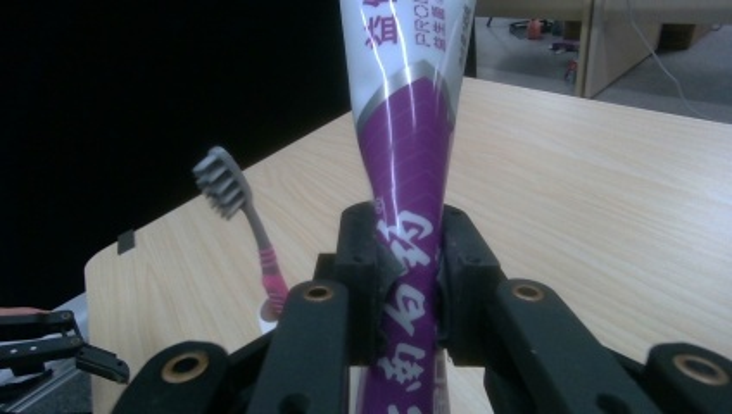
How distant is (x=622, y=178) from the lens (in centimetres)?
34.2

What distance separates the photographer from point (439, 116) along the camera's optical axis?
0.091m

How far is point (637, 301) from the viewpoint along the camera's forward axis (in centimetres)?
25.3

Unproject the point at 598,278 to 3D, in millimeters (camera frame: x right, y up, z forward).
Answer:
(172, -52, 274)

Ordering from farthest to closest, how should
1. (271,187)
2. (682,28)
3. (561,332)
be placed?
(682,28), (271,187), (561,332)

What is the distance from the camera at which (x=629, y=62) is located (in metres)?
1.542

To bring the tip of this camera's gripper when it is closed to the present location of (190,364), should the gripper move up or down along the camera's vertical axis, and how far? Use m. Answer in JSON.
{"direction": "down", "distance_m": 0.017}

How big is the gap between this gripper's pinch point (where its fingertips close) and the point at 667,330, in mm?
230

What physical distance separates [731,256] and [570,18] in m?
1.515

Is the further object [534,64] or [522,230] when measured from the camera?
[534,64]

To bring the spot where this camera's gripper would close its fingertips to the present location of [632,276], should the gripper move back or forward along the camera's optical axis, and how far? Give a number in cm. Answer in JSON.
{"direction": "forward", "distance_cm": 15.5}

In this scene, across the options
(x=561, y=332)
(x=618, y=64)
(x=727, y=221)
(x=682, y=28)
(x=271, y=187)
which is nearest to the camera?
(x=561, y=332)

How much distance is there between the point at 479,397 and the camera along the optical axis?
0.766 feet

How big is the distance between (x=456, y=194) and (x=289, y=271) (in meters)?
0.185

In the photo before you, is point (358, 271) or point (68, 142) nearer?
point (358, 271)

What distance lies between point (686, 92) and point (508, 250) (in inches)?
64.31

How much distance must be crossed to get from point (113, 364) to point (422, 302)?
11.34 inches

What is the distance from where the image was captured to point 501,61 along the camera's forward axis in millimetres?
1997

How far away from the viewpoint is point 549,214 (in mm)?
330

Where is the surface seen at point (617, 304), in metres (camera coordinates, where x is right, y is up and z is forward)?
(0.174, -0.066, 0.255)

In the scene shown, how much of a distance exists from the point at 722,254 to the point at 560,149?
170 mm

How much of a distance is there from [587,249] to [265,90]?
63.6 cm

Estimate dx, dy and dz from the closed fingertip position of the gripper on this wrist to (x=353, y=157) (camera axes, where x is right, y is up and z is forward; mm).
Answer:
(-24, 73, 372)

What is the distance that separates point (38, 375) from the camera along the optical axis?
0.269 metres

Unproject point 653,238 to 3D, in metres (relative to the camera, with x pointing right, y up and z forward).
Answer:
(0.223, -0.024, 0.286)

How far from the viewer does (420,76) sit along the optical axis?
91 mm

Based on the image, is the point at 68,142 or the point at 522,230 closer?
the point at 522,230
